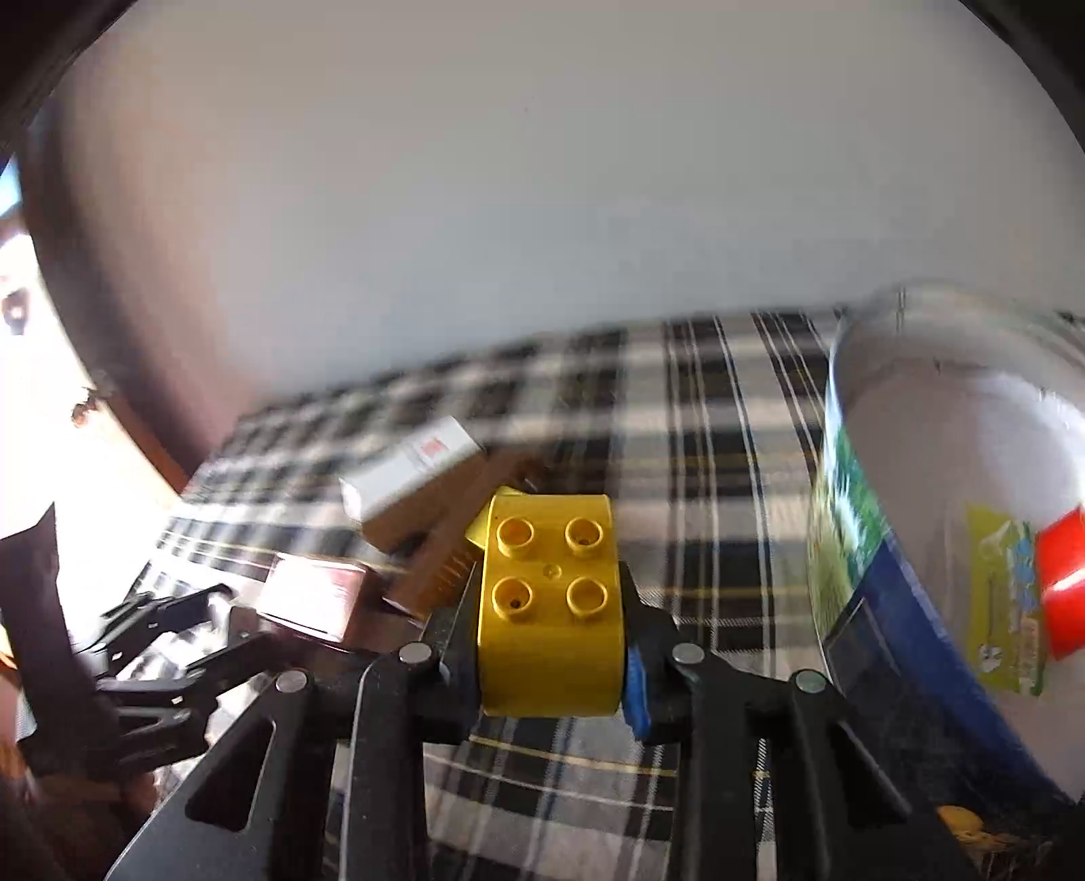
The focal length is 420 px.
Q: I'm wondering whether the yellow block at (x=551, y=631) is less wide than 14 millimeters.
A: no
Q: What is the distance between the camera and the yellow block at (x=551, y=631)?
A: 85 millimeters
